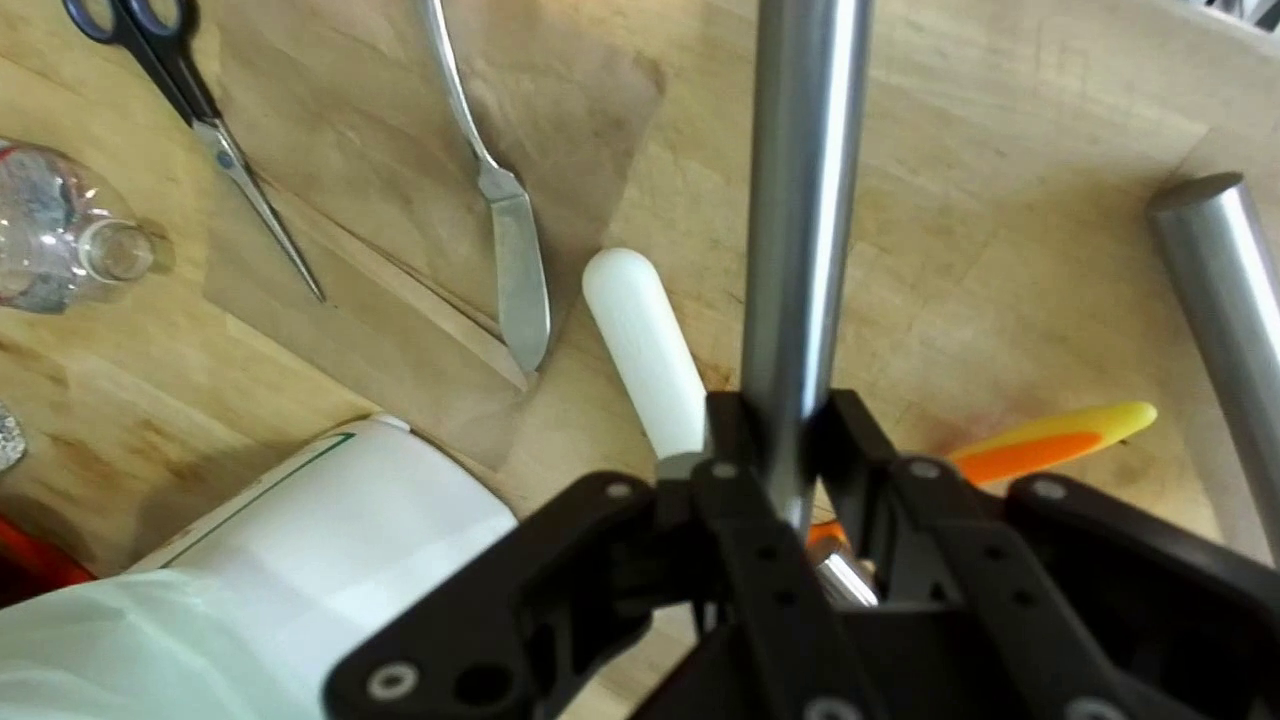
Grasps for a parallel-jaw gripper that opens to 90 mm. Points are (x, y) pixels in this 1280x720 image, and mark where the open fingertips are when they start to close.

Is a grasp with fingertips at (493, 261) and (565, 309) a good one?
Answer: No

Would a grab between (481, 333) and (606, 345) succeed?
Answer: Yes

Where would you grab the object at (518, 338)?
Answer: [[492, 286], [568, 283]]

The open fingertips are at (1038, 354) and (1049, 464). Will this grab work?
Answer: Yes

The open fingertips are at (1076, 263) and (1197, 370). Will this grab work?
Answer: No

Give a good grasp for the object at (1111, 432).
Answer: [[993, 367], [1096, 466]]

